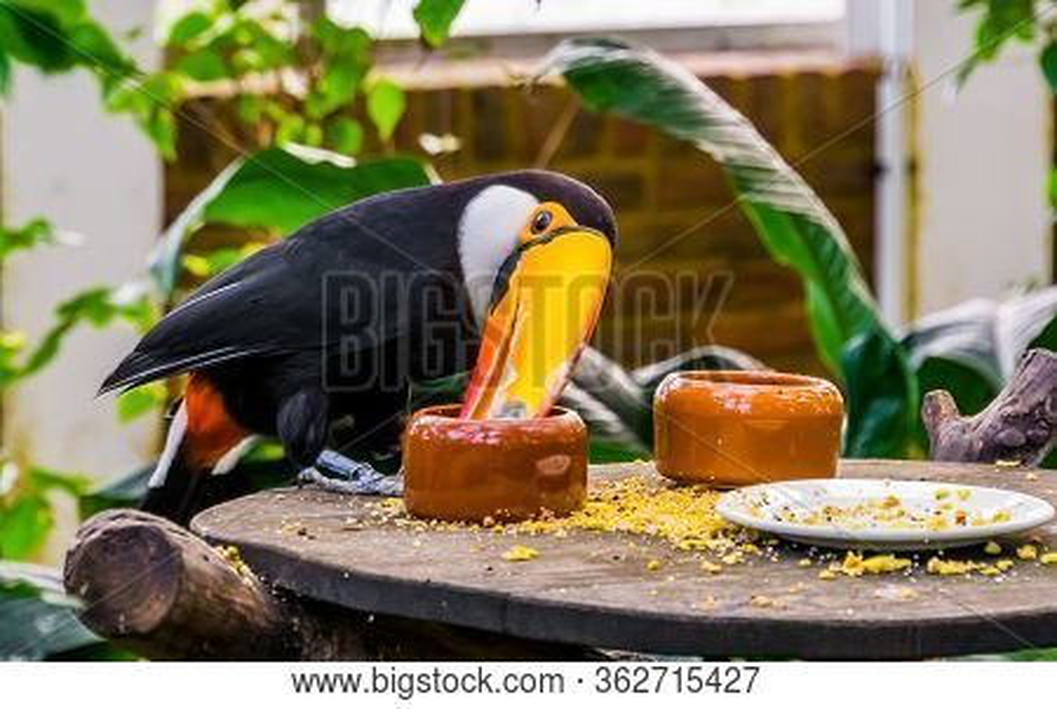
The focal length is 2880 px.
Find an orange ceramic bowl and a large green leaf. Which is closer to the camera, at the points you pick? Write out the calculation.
Orange ceramic bowl: pixel (745, 428), depth ≈ 195.8 cm
Large green leaf: pixel (762, 205), depth ≈ 268.3 cm
Comparison: 195.8 < 268.3
Answer: orange ceramic bowl
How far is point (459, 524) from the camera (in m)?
1.852
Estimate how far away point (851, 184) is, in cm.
352.0
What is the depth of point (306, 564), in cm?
175.5
